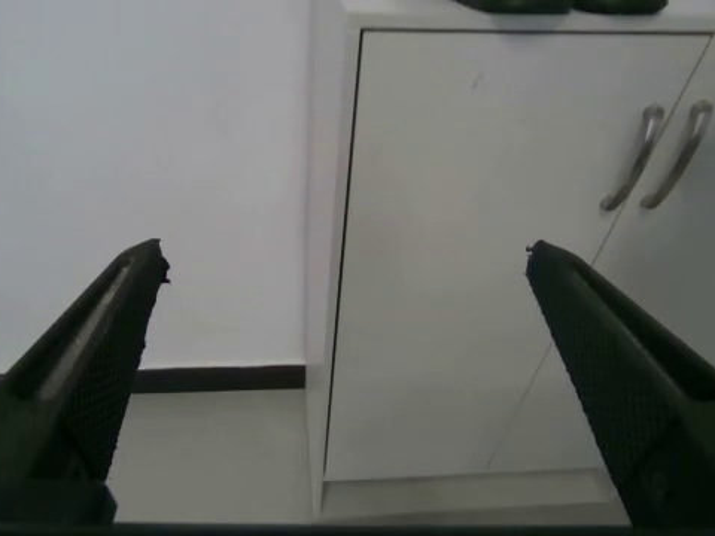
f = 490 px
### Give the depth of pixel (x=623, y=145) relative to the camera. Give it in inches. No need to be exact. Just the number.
14

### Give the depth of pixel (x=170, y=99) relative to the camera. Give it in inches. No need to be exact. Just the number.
21

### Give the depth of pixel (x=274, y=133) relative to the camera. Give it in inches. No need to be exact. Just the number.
22

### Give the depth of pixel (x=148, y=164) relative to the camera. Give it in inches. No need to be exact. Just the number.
22

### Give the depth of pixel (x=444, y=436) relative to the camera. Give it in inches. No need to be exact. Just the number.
24

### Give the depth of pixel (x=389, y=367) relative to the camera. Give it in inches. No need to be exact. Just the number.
19

